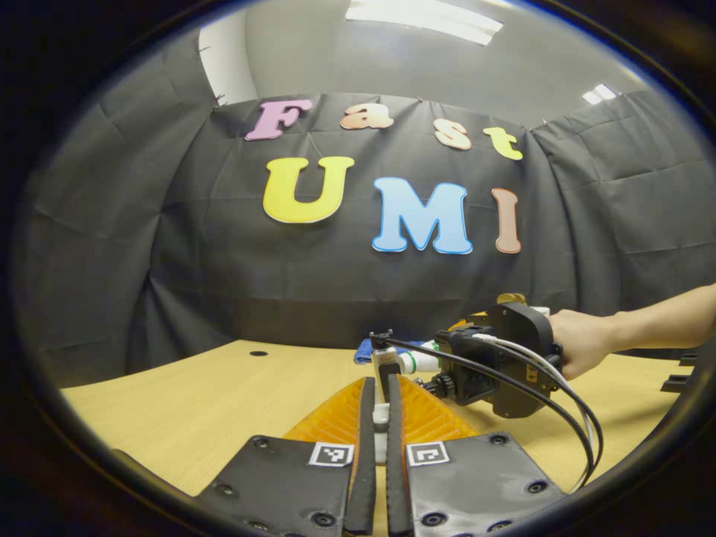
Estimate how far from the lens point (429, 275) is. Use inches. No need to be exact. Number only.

32

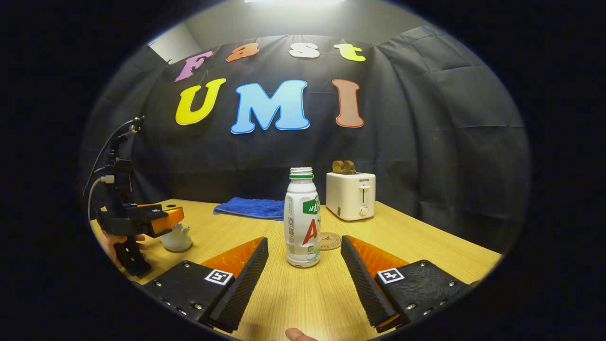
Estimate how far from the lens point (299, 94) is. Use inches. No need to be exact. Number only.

24

